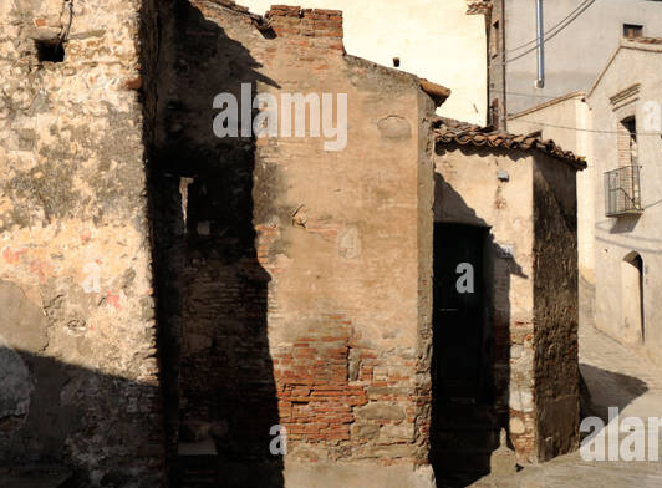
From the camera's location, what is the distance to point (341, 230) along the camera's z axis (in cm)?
849

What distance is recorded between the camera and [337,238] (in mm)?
8483

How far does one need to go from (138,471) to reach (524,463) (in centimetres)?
647

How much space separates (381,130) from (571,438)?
600 centimetres

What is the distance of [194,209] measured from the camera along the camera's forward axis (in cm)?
842

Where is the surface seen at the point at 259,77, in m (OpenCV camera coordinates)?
(-0.77, -1.78, 8.54)

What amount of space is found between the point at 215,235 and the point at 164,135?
1.17m

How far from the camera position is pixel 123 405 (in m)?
5.70

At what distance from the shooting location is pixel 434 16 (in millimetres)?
18652

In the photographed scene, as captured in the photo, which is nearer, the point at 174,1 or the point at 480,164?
the point at 174,1

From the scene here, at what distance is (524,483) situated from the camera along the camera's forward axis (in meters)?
9.96

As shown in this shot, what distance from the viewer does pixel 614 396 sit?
1556 cm

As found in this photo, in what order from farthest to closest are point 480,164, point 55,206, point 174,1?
point 480,164 > point 174,1 > point 55,206

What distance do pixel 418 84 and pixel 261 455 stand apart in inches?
164

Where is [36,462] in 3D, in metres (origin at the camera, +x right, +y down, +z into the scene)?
(-2.05, 1.50, 5.69)

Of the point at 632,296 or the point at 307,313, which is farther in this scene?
the point at 632,296

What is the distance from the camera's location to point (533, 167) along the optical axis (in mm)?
10996

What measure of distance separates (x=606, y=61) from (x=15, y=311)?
23.6 metres

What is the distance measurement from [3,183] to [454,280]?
6.91 metres

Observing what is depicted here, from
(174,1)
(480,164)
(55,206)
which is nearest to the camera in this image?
(55,206)

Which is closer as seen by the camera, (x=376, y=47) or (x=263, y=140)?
(x=263, y=140)

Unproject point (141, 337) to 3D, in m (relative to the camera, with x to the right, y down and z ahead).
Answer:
(-1.35, 0.65, 5.78)

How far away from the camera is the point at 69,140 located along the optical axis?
5.90 meters
